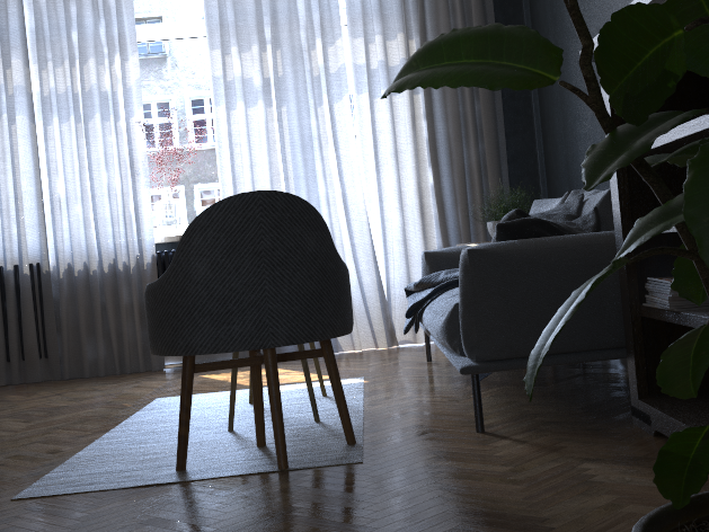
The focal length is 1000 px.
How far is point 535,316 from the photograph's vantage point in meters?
3.09

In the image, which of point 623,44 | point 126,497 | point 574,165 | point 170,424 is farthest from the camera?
point 574,165

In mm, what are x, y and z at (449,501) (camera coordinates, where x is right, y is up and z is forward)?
(225, -555, 2366)

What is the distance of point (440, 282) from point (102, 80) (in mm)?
2794

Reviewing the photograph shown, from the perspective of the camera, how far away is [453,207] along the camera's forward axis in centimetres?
635

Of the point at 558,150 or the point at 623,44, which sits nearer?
the point at 623,44

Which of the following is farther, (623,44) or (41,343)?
(41,343)

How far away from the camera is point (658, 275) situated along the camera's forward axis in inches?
118

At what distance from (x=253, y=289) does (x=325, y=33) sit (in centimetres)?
372

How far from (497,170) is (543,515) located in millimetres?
4338

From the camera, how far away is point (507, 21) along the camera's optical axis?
6.50 meters

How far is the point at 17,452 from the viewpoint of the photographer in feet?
12.4

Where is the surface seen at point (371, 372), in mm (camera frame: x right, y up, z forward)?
(88, -540, 5100)

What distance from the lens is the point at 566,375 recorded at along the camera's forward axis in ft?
13.9

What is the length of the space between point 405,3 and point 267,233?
378cm

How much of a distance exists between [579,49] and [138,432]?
2876 mm

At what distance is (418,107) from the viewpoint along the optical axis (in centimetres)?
630

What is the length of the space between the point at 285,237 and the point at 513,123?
12.8 feet

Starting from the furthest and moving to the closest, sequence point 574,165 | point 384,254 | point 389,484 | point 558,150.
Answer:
point 384,254
point 558,150
point 574,165
point 389,484

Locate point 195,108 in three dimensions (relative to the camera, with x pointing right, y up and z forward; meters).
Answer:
(-1.06, 1.05, 6.75)

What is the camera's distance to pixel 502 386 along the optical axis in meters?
4.14

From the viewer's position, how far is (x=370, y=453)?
3033mm
